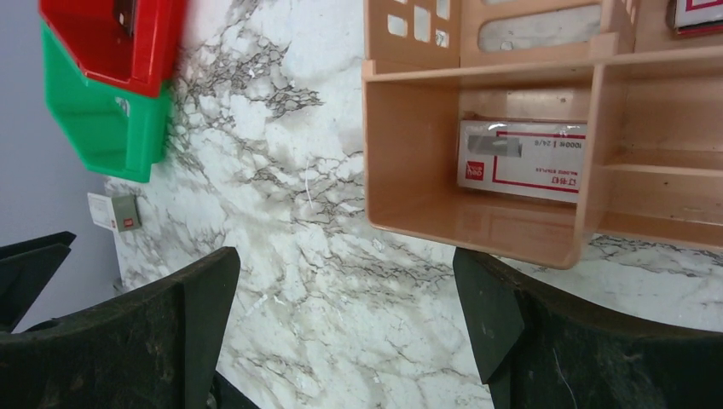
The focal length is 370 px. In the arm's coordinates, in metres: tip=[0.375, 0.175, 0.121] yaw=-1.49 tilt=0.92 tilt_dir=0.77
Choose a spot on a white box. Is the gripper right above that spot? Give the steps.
White box: at (520, 157)
Spot straight below the gripper: (461, 207)
Offset right in the image ≈ 0.038 m
Offset up in the image ≈ 0.034 m
Image right, in the arm's axes = (cos(yaw), sin(yaw)) = (cos(-1.49), sin(-1.49)) = (0.081, -0.997)
Image up, in the arm's axes = (-sin(yaw), cos(yaw)) = (0.997, 0.081)
Move = offset right × image right + offset up × image up = 0.038 × (0.081, -0.997) + 0.034 × (0.997, 0.081) = (0.037, -0.035) m
Goal = tip + move = (0.375, 0.175) + (0.037, -0.035) = (0.412, 0.140) m
Length of the move = √(0.037² + (-0.035)²) = 0.051 m
Lined up (within 0.02 m)? 0.051 ≥ 0.02, so no
